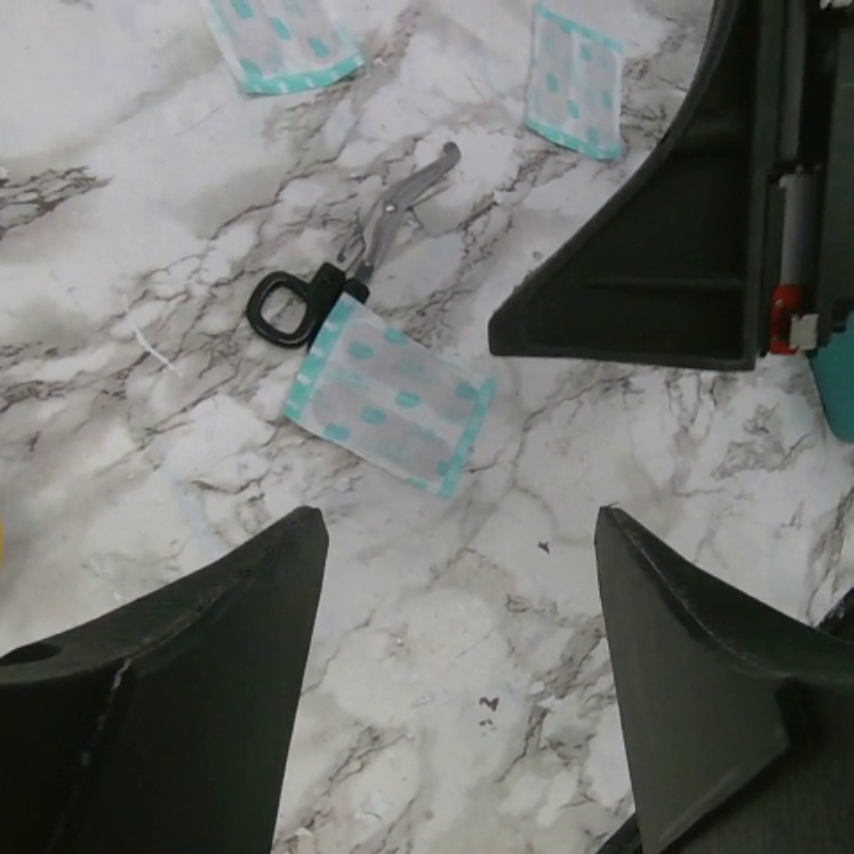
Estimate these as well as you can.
**Question:** What's the physical length of the teal-printed plaster packet at pixel (404, 408)?
**Answer:** 8.8 cm

**Question:** gripper aperture needed for the teal-printed plaster packet at pixel (404, 408)?
**Answer:** 6.0 cm

**Question:** What depth does the camera see the teal-printed plaster packet at pixel (404, 408) at?
**Answer:** 32.9 cm

